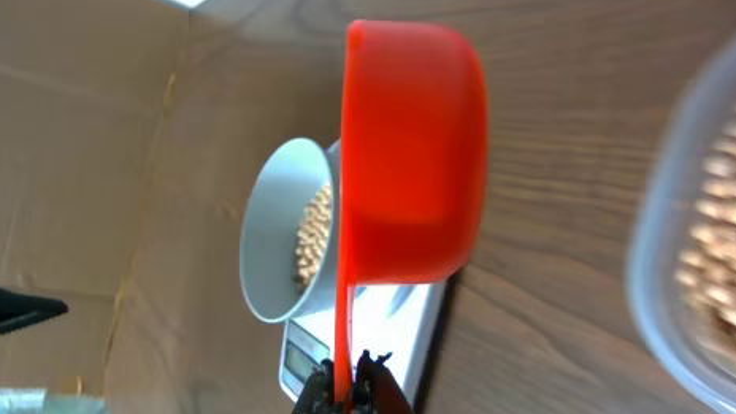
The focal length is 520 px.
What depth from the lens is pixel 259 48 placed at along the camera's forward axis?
26.00 inches

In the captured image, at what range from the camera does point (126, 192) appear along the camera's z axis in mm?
990

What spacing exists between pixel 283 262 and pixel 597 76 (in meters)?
0.232

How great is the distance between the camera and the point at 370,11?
0.460 metres

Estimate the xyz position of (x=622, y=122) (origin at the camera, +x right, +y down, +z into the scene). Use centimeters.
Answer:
(12.1, -4.0, 25.5)

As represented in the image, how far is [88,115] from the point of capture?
36.91 inches

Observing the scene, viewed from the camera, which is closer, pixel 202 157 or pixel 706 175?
pixel 706 175

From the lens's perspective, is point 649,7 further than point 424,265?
Yes

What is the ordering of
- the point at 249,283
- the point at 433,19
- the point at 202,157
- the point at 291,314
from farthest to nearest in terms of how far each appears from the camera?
1. the point at 202,157
2. the point at 433,19
3. the point at 249,283
4. the point at 291,314

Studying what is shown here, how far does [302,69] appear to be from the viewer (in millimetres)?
548

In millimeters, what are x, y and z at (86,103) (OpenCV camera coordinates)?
(-527, -193, 934)

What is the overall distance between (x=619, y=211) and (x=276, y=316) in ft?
0.661

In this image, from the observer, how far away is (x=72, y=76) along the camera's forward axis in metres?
0.915

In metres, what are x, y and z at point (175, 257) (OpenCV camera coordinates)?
(-0.300, 0.079, 0.778)

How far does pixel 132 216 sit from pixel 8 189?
0.217m

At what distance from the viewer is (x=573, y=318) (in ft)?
0.826

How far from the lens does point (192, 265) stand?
0.703 meters

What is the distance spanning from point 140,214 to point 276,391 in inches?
26.95

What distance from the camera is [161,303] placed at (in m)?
0.794

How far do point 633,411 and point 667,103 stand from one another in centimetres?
13.6

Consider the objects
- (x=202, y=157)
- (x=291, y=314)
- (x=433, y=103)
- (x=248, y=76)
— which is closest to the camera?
(x=433, y=103)

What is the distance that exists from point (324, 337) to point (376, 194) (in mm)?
301

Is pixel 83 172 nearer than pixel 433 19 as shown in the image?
No
